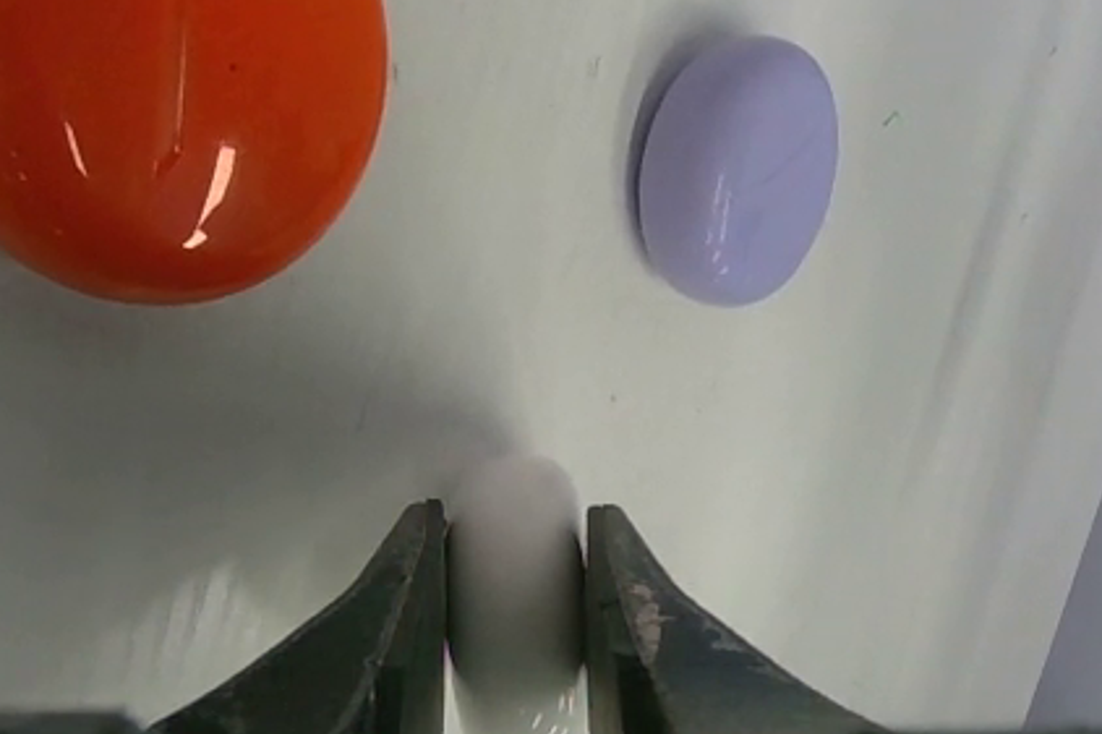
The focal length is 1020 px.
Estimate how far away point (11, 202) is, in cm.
8.9
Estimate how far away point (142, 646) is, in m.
0.13
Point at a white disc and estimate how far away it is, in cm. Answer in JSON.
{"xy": [518, 617], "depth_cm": 13.3}
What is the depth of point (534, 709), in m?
0.13
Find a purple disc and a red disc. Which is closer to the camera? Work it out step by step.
Purple disc: at (740, 168), depth ≈ 17.4 cm
Red disc: at (139, 32), depth ≈ 9.1 cm
Comparison: 9.1 < 17.4
Closer to the camera: red disc
